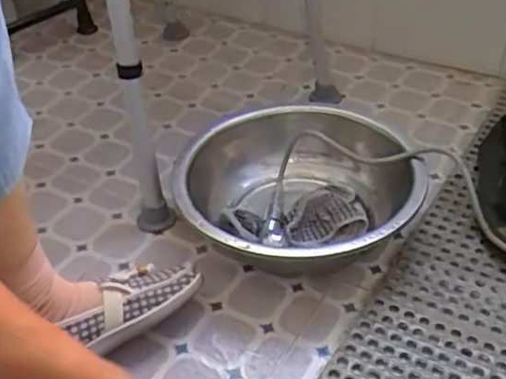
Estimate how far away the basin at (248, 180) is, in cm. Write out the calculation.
Opposite edges: (172, 203), (429, 175)
Actual size ≈ 35.4 cm
Size in pixels = √((429 - 172)² + (203 - 175)²) = 259 px
Focal length ≈ 630 px
Distance = focal length · actual size / size in pixels = 630 · 35.4 / 259 = 86.1 cm
